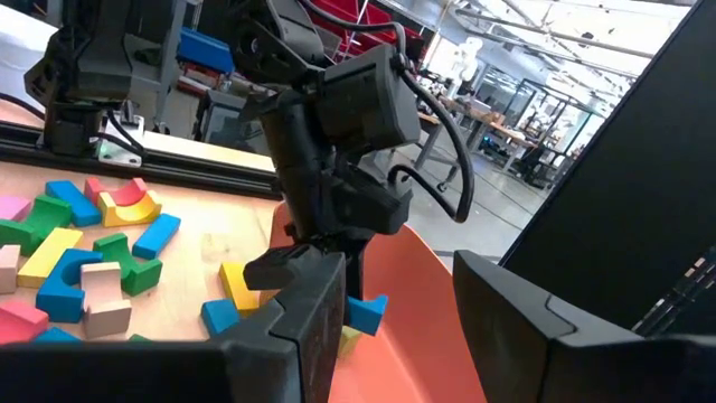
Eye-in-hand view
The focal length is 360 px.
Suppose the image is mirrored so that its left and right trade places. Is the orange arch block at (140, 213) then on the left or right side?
Right
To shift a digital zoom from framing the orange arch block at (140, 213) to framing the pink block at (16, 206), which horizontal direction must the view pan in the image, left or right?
Left
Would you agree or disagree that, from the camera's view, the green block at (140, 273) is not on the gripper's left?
Disagree
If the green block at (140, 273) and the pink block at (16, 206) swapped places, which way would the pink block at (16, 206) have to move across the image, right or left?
Right
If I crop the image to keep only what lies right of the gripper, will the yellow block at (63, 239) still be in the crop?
No
